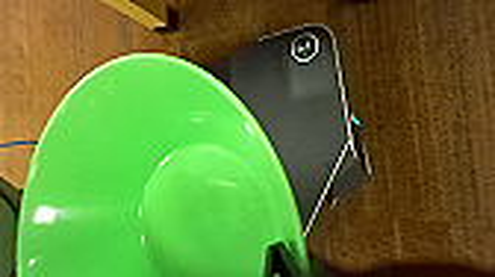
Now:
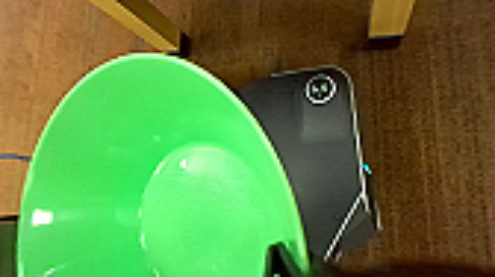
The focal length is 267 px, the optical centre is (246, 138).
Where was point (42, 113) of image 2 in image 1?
[42, 104]
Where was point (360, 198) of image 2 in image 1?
[348, 145]
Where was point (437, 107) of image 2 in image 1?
[424, 54]
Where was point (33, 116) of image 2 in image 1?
[34, 107]
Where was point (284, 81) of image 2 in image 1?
[271, 42]
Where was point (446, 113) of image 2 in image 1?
[432, 58]
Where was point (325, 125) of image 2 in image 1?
[312, 82]
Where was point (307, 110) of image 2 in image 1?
[294, 69]
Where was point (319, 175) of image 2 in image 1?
[309, 129]
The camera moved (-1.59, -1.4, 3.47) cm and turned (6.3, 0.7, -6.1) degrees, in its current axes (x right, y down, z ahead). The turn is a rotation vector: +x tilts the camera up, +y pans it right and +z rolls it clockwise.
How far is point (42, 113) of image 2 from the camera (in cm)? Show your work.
Same point in image 1: (42, 104)
Lens distortion: small
Without the rotation = (42, 104) rotated by (-6.3, -0.7, 6.1) degrees = (43, 112)
Shift in x = 43 - 42 = 1 px, too small to triangulate
Estimated depth ≈ 136.2 cm
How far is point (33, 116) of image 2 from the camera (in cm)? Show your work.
Same point in image 1: (34, 107)
Lens distortion: small
Without the rotation = (34, 107) rotated by (-6.3, -0.7, 6.1) degrees = (34, 114)
Shift in y = 114 - 116 = -2 px, too small to triangulate
Estimated depth ≈ 139.6 cm
